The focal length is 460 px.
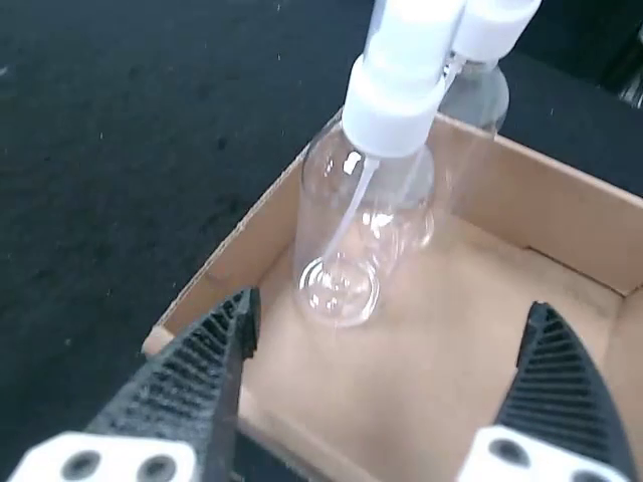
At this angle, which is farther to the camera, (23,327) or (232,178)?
(232,178)

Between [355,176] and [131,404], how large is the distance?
8.1 cm

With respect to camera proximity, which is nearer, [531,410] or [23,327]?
[531,410]

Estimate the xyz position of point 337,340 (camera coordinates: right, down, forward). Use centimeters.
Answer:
(0.9, 4.6, 20.0)

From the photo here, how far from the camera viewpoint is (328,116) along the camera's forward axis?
271 mm

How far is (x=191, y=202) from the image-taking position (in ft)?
0.773

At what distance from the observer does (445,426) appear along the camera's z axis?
0.605 feet

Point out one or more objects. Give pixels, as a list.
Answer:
- capped bottle (362,231)

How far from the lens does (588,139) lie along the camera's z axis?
27.0cm

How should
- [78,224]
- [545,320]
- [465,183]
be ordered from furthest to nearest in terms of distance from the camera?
[78,224]
[465,183]
[545,320]

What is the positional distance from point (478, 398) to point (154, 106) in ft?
0.758

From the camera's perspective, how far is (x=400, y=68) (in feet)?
0.333

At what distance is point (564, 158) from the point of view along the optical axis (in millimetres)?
261

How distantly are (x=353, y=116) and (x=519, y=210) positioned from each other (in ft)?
0.428

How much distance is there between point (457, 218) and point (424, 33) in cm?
15.2

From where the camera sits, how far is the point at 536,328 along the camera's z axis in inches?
4.19

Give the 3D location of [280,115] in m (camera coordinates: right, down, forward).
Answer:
(-0.021, -0.071, 0.269)

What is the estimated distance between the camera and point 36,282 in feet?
0.689
